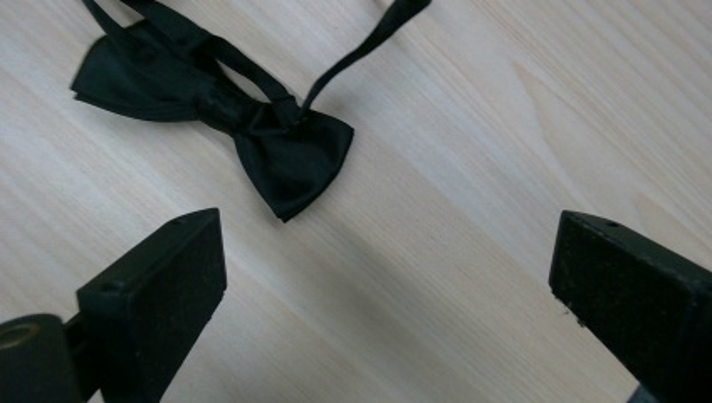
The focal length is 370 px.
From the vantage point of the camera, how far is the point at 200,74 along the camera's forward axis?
0.138 meters

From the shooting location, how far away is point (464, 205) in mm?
166

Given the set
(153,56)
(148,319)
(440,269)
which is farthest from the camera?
(440,269)

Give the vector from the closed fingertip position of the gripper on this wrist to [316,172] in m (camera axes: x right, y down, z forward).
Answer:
(-0.024, -0.021, 0.037)

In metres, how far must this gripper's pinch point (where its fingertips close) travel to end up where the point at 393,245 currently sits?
0.051

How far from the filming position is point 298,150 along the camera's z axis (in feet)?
0.486

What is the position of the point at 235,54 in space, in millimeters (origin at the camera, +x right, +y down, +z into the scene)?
(-47, -59, 145)

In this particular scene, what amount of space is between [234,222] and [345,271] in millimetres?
51

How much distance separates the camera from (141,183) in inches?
5.80

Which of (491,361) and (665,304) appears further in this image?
(491,361)

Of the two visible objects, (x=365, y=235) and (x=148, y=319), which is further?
(x=365, y=235)

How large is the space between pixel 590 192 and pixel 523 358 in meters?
0.085

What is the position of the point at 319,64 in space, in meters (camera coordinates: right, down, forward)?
(-0.015, -0.060, 0.159)

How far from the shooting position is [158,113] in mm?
139

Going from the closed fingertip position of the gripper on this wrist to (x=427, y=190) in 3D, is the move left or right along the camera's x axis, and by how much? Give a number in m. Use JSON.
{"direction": "right", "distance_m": 0.024}

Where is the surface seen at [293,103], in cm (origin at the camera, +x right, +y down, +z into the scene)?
(-2.4, -3.9, 14.4)

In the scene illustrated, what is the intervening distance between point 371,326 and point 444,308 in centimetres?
3.4

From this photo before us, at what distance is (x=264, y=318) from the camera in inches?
5.99

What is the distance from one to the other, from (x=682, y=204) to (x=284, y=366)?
0.683 ft

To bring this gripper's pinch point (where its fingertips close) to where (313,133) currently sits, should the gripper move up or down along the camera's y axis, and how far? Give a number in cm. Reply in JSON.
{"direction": "up", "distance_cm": 3.7}

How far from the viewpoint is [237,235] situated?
0.152 metres

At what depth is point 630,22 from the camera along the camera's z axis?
180 mm

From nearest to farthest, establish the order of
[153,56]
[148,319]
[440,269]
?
[148,319], [153,56], [440,269]

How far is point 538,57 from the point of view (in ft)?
0.568

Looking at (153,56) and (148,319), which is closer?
(148,319)

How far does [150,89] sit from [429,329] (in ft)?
0.491

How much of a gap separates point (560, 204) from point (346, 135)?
0.107 meters
